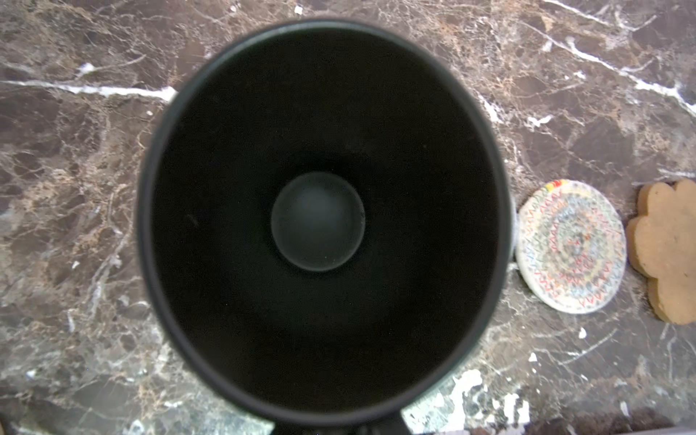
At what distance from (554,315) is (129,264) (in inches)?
12.73

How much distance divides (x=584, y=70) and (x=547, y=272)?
7.50 inches

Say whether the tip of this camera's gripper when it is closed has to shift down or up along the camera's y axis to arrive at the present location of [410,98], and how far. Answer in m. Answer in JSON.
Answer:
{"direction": "up", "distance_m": 0.084}

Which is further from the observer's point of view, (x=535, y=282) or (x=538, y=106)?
(x=538, y=106)

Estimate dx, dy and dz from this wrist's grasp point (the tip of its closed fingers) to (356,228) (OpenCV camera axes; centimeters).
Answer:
(1.1, -4.4, 5.4)

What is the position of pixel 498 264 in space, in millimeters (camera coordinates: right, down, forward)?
(40, 11, 61)

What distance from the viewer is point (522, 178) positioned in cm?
21.2

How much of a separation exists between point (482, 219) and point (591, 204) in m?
0.231

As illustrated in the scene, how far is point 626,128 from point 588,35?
9.3 centimetres

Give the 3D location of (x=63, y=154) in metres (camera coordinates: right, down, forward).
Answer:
(-0.179, -0.038, 0.158)

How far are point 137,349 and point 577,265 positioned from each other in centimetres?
33.4

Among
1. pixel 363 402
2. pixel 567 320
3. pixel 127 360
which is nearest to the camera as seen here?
pixel 363 402

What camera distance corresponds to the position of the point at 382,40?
0.060 m

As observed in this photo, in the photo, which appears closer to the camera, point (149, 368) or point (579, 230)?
point (149, 368)

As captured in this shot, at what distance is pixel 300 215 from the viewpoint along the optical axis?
14.7cm

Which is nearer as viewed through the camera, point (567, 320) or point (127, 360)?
point (127, 360)

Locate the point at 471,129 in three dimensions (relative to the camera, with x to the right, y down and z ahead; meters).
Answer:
(0.034, -0.021, 0.063)

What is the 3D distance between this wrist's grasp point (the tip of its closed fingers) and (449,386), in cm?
14.0

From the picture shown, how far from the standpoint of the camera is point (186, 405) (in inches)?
6.10

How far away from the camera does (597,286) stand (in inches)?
8.04

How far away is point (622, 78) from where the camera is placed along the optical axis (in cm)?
24.2

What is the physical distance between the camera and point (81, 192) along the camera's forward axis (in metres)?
0.158

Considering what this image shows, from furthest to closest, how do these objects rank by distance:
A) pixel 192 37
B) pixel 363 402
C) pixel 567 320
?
1. pixel 567 320
2. pixel 192 37
3. pixel 363 402

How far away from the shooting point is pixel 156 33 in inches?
6.92

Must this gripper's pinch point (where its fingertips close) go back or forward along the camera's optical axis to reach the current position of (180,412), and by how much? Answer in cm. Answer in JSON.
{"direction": "forward", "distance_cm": 6.0}

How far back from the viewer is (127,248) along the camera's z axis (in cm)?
15.9

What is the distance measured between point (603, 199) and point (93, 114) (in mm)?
403
